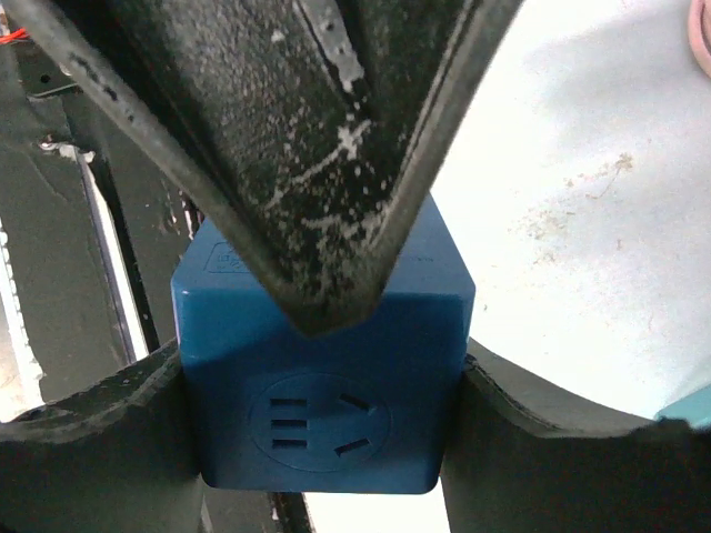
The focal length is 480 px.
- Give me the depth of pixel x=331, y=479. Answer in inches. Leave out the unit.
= 4.2
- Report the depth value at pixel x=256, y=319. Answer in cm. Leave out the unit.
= 8.8
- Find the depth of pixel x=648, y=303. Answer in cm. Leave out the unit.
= 32.1
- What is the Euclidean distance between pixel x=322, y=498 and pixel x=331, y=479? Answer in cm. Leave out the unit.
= 20.9
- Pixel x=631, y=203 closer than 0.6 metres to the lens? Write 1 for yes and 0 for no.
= 1
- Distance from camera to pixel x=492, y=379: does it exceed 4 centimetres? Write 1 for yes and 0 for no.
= 1
